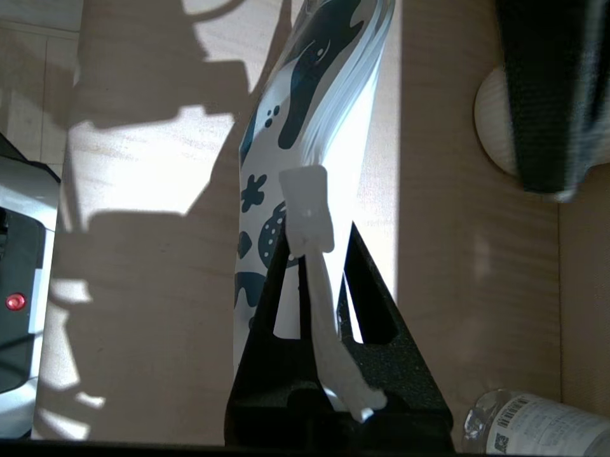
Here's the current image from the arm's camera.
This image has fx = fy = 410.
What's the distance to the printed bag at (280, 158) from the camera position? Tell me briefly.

Depth: 13.2 cm.

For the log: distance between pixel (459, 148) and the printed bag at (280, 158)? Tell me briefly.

approx 22.0 cm

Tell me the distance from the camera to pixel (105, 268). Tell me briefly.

Somewhere near 21.5 cm.

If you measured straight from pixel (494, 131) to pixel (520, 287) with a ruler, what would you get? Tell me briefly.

Around 11.5 cm, point to point.

